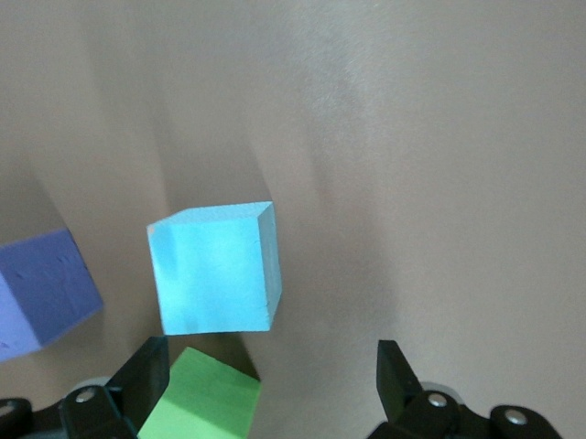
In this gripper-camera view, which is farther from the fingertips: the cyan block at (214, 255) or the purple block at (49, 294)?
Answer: purple block
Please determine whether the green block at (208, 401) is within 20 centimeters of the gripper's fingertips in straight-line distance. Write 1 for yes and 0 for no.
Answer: 1
